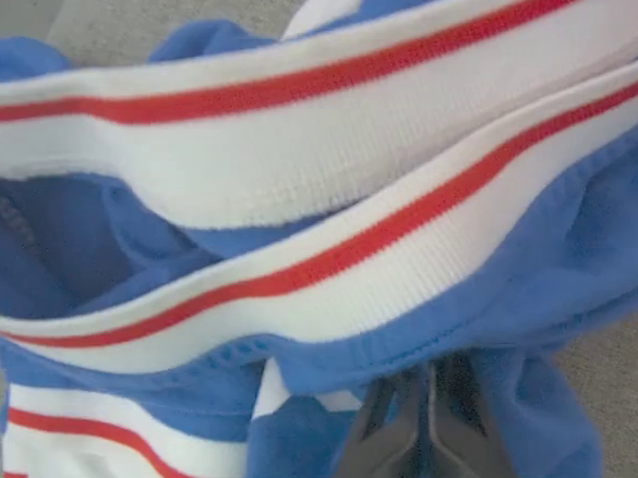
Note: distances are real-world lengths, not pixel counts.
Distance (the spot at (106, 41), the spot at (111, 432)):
6 inches
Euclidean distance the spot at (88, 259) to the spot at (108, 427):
2 inches
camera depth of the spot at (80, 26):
9 inches
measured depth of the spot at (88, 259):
6 inches
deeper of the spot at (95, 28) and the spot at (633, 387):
the spot at (95, 28)
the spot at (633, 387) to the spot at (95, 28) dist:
9 inches
